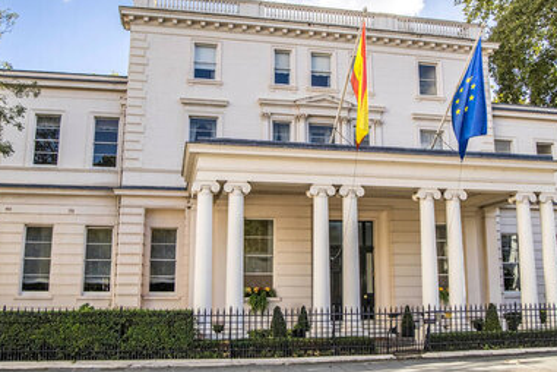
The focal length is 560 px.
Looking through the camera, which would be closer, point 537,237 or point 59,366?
point 59,366

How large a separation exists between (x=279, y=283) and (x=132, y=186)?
682cm

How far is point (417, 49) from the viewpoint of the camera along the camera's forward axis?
81.5 ft

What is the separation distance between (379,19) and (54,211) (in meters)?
16.0

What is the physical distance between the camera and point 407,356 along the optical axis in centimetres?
1560

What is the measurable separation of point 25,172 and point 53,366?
10.9 m

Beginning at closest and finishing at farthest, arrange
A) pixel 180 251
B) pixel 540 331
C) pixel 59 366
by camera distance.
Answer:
1. pixel 59 366
2. pixel 540 331
3. pixel 180 251

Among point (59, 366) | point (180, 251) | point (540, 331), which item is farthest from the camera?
point (180, 251)

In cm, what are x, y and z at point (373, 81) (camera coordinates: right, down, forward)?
(418, -460, 2415)

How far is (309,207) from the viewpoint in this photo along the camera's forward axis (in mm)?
22243

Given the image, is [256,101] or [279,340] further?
[256,101]

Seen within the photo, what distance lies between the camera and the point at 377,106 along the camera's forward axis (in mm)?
24006

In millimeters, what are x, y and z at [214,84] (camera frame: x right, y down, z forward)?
(-2663, -4239, 23148)

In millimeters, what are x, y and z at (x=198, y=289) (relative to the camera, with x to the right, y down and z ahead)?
(-2395, 3071, 16954)

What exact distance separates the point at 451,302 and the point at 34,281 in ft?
51.6

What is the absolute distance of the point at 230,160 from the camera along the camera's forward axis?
17693 mm

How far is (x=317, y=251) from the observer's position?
17881 millimetres

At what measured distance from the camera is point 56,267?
22.2 m

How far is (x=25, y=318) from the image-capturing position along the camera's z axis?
48.6 ft

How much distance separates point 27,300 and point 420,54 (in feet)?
63.2

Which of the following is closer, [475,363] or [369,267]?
[475,363]

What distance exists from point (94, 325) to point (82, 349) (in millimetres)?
640

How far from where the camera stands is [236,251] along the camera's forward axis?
1727 cm
